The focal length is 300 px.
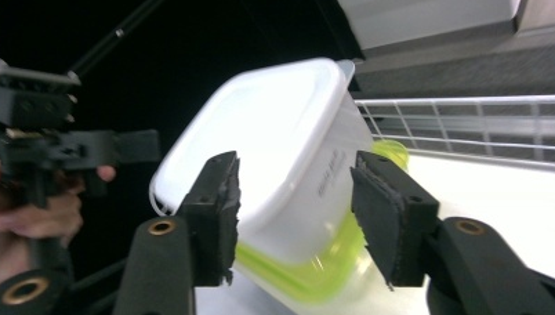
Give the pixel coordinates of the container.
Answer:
[283,144]

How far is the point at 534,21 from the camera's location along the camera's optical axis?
1453 mm

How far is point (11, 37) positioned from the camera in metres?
0.80

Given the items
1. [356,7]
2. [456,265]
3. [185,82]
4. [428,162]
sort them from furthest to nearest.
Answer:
[356,7] → [185,82] → [428,162] → [456,265]

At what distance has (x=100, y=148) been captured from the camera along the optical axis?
212mm

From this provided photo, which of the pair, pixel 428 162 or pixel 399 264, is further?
pixel 428 162

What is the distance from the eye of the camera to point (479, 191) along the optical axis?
0.19 m

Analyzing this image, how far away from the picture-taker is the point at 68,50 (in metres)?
0.89

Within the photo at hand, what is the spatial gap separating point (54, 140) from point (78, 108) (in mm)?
886

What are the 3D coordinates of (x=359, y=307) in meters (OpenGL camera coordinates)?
(0.051, -0.094, -0.187)

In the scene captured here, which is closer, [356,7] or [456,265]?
[456,265]

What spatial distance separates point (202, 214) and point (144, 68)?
1.10 m

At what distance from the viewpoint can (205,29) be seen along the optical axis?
1.15 meters

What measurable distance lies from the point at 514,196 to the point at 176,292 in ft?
0.67

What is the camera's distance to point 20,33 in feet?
2.66

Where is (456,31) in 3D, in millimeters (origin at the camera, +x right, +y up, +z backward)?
(959, 679, -1622)

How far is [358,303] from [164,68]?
108.1 cm

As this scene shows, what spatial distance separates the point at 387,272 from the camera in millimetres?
83
